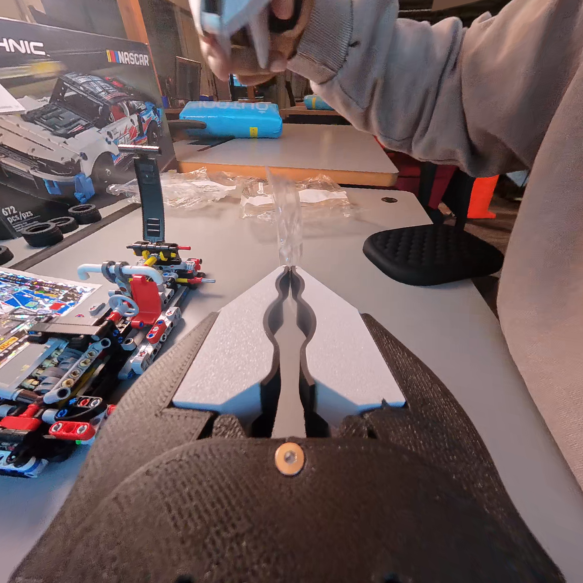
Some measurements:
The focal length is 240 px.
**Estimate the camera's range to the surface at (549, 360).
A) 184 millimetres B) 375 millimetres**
A) 184 millimetres

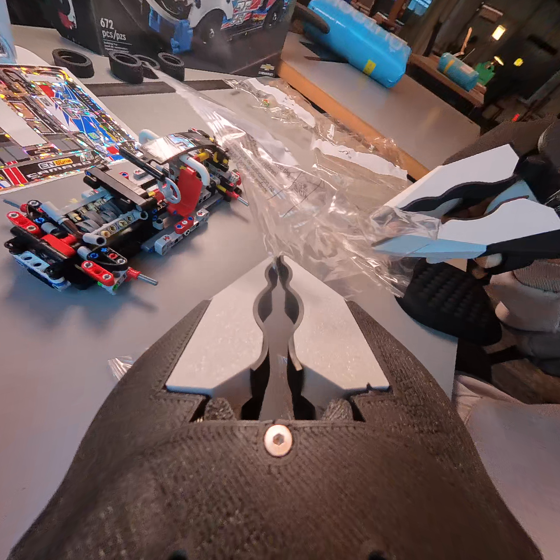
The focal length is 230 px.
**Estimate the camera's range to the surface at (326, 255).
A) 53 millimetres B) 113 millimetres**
B) 113 millimetres

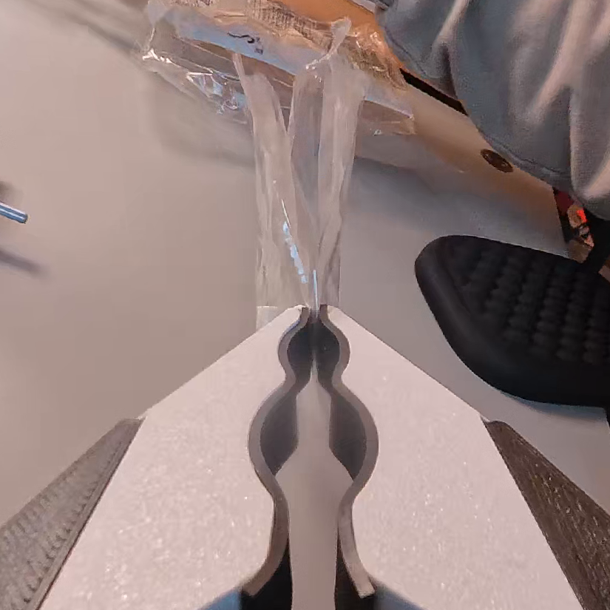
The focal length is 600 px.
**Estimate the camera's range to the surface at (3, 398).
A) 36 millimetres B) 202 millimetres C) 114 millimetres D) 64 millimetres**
B) 202 millimetres

